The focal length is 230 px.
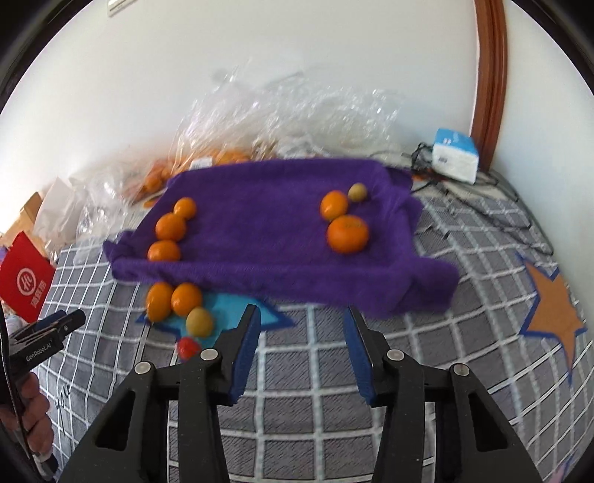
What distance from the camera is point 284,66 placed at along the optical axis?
33.2cm

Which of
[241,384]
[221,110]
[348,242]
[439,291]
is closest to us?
[241,384]

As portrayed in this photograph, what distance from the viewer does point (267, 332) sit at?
191mm

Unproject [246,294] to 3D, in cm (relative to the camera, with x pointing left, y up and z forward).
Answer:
(5.3, -3.9, 21.1)

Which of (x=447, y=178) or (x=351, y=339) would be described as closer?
(x=351, y=339)

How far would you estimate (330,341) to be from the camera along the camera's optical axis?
0.588 ft

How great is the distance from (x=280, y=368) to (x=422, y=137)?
541 millimetres

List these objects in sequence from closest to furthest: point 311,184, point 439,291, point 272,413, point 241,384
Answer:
point 241,384 → point 272,413 → point 439,291 → point 311,184

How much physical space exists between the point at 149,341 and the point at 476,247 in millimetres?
384

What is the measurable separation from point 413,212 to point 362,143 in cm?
21.9

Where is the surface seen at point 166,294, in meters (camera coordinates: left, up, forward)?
(0.135, -0.041, 0.197)

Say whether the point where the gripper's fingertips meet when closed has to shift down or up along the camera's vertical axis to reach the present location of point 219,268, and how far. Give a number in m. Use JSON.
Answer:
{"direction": "up", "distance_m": 0.022}

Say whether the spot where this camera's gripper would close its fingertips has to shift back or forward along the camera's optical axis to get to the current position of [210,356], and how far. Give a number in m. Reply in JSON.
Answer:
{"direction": "back", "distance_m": 0.057}

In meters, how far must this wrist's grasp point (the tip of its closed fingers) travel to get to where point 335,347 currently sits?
0.067

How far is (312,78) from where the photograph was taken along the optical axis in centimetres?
34.7

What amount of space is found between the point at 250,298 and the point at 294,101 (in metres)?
0.351

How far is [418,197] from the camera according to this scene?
29.2cm

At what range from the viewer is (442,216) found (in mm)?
262

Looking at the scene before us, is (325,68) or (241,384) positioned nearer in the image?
(241,384)

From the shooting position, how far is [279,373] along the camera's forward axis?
0.164 metres

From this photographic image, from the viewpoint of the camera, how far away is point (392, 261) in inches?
7.96

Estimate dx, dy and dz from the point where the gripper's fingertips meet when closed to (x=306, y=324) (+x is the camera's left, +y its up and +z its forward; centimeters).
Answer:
(-0.3, -2.5, 6.3)

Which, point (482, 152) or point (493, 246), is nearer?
point (493, 246)

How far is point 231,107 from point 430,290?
16.96 inches

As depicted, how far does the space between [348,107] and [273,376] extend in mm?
399

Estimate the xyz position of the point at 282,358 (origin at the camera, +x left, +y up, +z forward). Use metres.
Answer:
(0.016, -0.086, 0.172)

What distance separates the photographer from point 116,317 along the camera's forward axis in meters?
0.202
